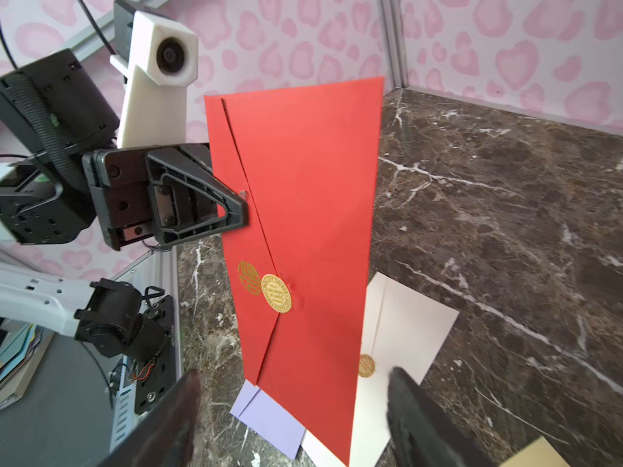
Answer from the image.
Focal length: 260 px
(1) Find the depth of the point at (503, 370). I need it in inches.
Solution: 10.8 inches.
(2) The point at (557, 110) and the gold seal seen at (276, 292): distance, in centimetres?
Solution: 57.1 centimetres.
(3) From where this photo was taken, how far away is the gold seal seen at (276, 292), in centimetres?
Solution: 16.3 centimetres.
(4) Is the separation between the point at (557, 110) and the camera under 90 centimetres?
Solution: Yes.
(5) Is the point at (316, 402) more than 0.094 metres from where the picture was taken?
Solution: Yes.
